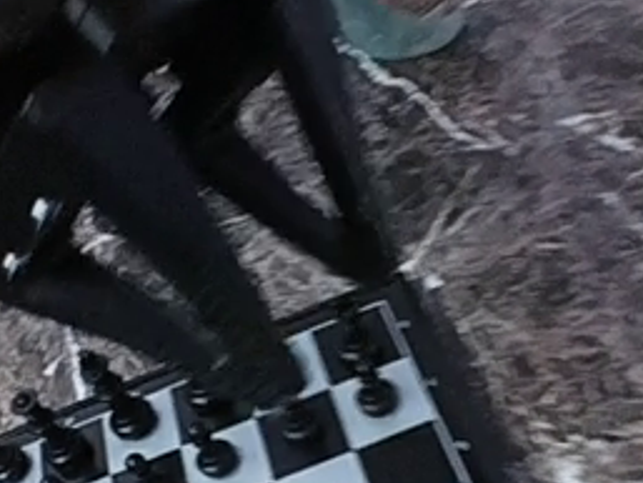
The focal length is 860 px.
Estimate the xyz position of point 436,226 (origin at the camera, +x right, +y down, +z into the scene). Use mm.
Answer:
(54, -7, 401)

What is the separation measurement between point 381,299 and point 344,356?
3.6cm

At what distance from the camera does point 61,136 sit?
147mm

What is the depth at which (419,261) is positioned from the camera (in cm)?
38.7

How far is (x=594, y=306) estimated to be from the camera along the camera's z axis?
1.119 ft

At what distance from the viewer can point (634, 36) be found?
0.47 meters

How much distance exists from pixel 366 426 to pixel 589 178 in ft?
0.56

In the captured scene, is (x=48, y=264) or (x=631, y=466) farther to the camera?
(x=631, y=466)

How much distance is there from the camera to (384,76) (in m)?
0.51

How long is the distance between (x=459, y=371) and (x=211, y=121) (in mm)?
168

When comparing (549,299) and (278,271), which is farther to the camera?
(278,271)

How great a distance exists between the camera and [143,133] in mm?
156

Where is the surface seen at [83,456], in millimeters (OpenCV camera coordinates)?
(-98, 86, 333)

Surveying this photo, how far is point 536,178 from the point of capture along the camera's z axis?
40.6 centimetres

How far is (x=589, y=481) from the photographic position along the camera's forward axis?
0.29 meters

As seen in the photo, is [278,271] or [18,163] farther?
[278,271]

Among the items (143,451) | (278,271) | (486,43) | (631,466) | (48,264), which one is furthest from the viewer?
(486,43)

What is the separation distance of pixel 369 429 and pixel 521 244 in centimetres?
12.1

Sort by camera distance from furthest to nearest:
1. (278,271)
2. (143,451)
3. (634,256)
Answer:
1. (278,271)
2. (634,256)
3. (143,451)

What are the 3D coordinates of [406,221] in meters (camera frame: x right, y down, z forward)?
(0.040, -0.010, 0.408)

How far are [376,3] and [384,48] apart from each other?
1.31 inches

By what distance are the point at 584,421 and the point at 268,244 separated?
0.18 meters

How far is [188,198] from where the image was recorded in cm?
16.2
